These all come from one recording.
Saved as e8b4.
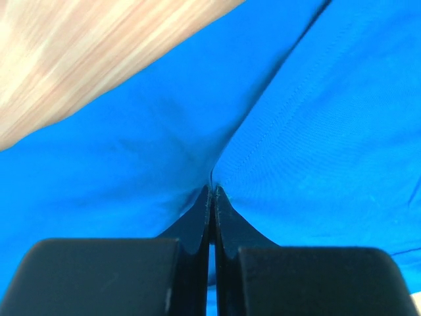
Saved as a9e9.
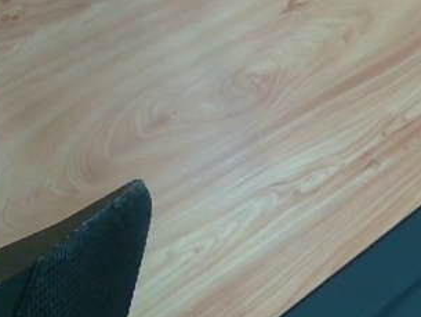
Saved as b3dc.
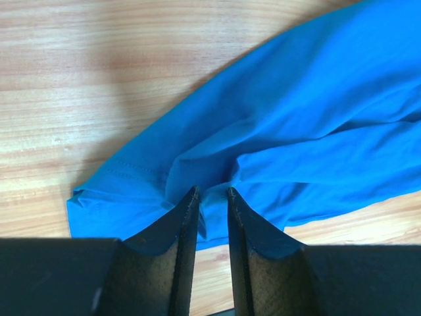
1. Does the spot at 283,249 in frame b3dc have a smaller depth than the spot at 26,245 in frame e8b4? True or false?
true
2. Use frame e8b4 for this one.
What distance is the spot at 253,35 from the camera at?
130 mm
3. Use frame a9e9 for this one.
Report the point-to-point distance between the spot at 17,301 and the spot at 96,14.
294 mm
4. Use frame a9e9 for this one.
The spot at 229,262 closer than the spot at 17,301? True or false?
false
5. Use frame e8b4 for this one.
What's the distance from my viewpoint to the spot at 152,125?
144 mm
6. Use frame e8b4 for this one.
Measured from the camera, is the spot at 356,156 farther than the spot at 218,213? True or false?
true
